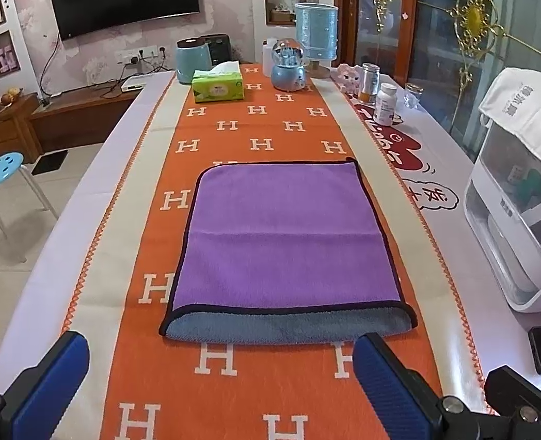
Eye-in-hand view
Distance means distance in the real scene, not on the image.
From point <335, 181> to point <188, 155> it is 286mm.
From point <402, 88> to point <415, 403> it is 1146mm.
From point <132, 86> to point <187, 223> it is 1920mm.
